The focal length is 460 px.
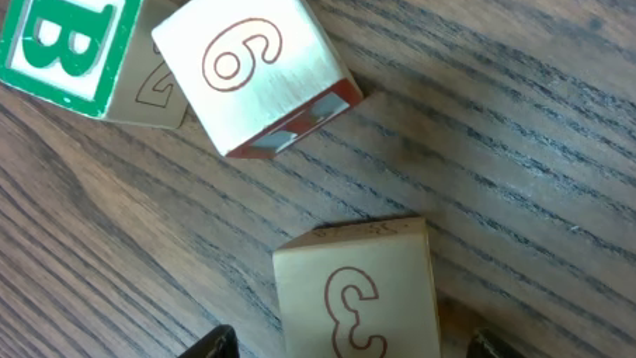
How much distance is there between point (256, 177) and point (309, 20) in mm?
48

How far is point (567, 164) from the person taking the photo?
0.341 feet

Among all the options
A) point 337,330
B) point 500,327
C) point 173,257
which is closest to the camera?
point 337,330

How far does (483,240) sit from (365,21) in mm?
62

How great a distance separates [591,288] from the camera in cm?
10.3

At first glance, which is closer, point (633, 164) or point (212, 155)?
point (633, 164)

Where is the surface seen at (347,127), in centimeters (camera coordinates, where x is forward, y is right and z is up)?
(11.6, 0.8, 1.3)

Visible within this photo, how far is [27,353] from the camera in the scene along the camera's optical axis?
0.462 feet

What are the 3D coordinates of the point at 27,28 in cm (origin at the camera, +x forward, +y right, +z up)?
(10.1, -6.2, 3.2)

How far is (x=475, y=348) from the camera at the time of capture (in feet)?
0.281

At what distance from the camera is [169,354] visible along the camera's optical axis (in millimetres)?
130

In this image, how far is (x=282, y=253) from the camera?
0.293ft

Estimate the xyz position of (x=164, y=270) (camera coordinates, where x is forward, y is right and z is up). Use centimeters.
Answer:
(12.9, -4.2, -2.5)

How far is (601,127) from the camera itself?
0.334 feet

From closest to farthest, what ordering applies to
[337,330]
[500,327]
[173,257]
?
[337,330]
[500,327]
[173,257]

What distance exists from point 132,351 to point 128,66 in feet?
0.267

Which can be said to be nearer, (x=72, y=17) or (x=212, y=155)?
(x=72, y=17)

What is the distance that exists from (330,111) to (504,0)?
1.96 inches

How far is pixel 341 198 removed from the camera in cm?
11.7

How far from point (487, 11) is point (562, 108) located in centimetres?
2.9

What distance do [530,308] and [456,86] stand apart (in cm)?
5.7

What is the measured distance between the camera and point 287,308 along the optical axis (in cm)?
8.9

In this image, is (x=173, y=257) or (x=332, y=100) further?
(x=173, y=257)
